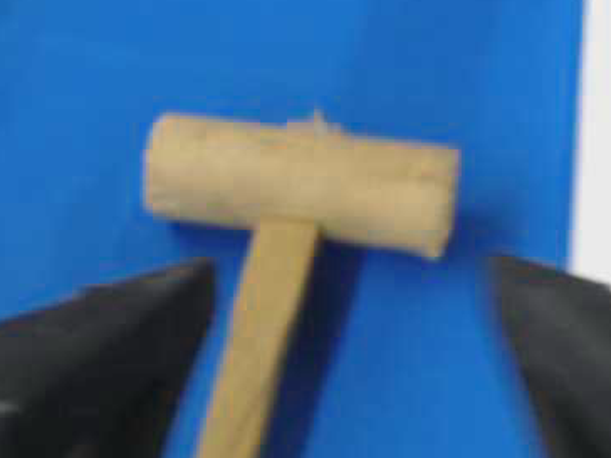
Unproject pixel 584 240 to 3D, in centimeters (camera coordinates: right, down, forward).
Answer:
(10.3, 0.4, 40.0)

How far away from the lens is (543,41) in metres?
0.48

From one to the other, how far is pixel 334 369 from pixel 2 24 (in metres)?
0.26

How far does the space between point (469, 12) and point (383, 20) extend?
40 mm

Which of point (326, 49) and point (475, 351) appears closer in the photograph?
point (475, 351)

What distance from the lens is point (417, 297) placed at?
0.39m

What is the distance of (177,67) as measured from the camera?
48.9cm

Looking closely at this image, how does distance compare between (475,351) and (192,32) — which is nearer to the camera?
(475,351)

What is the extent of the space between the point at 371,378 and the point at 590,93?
167 mm

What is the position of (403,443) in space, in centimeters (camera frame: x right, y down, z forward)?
(3.2, 6.9, 35.0)

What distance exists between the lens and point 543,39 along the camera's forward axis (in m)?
0.48

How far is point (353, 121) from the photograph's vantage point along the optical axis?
0.46 metres

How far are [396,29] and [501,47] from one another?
1.91 inches

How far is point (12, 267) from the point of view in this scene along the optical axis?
419mm

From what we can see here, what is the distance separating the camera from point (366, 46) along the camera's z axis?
1.602 feet

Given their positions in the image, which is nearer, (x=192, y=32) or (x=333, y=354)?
(x=333, y=354)

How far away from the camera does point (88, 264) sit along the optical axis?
417mm

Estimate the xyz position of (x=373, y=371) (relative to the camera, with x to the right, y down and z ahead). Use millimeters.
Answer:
(23, 48, 369)

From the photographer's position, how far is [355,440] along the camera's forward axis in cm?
35.1

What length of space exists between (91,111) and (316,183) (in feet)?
0.47

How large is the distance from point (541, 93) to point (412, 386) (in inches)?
6.19
